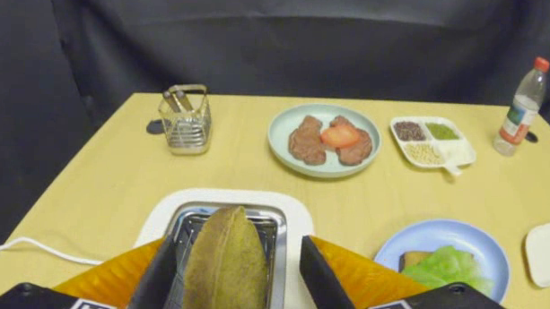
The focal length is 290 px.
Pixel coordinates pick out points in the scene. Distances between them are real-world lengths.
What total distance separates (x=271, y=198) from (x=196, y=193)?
5.6 centimetres

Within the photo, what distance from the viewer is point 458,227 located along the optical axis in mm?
311

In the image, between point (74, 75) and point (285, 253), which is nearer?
point (285, 253)

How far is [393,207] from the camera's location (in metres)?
0.386

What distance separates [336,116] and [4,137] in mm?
819

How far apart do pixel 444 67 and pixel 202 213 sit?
0.783m

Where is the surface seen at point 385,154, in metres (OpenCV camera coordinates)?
(0.194, 0.005, 0.484)

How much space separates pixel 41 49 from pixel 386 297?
0.883 m

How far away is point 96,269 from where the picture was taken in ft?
0.324

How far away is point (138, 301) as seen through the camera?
82mm

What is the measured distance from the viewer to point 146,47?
649 mm

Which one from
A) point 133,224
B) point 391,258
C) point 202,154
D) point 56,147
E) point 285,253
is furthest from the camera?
point 56,147

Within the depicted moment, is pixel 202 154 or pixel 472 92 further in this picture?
pixel 472 92

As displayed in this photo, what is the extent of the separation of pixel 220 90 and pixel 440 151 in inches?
22.25

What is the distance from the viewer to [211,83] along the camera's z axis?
0.731 meters

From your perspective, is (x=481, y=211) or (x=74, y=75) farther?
(x=74, y=75)

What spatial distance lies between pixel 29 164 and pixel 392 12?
3.555 ft

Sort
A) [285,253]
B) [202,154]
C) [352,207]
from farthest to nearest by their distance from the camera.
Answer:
[202,154] → [352,207] → [285,253]

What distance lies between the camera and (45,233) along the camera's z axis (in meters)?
0.301

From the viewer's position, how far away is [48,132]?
63.9 cm

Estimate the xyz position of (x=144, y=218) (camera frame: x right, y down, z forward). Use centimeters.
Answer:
(-17.5, 10.6, 36.1)

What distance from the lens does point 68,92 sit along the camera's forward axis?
0.673m

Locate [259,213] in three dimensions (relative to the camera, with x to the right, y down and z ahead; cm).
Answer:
(-1.0, 4.7, 19.5)
